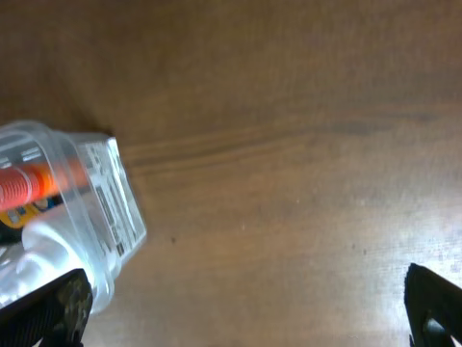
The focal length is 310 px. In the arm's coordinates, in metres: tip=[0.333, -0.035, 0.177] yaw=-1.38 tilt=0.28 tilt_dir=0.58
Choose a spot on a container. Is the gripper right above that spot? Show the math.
Container: pixel (21, 144)
Spot straight below the gripper: (260, 177)
Error right in the image ≈ -0.150 m
Error up in the image ≈ 0.035 m
Image right, in the arm's axes = (cos(yaw), sin(yaw)) = (cos(-1.38), sin(-1.38)) = (0.190, -0.982)
Image up, in the arm's axes = (-sin(yaw), cos(yaw)) = (0.982, 0.190)
Move = error right * image right + error up * image up = -0.150 * (0.190, -0.982) + 0.035 * (0.982, 0.190) = (0.006, 0.154) m
Target = tip + move = (0.333, -0.035) + (0.006, 0.154) = (0.339, 0.119) m
Length of the move = sqrt(0.006^2 + 0.154^2) = 0.154 m
Lined up (within 0.02 m)? 0.154 >= 0.02, so no
